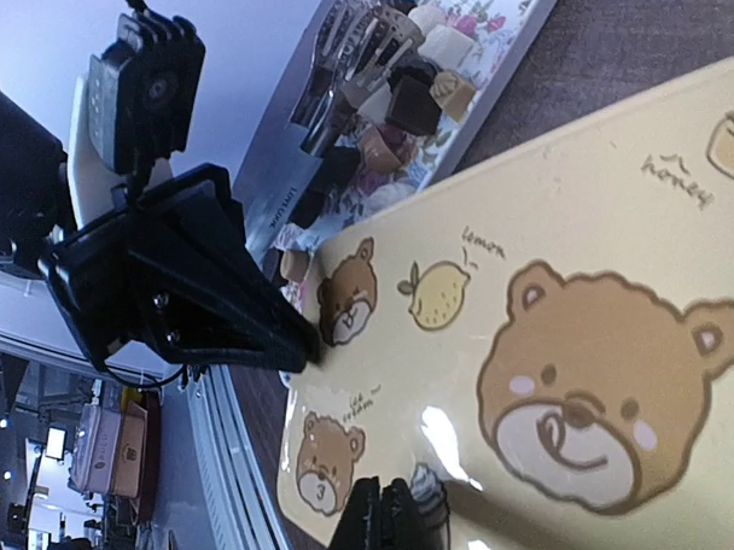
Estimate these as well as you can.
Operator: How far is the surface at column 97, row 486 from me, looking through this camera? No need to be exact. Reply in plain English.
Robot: The camera is 0.61 m from the surface at column 97, row 486.
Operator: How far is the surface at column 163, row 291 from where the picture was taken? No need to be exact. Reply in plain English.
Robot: About 0.14 m from the camera.
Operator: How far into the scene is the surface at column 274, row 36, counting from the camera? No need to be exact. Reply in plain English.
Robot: The depth is 0.63 m.
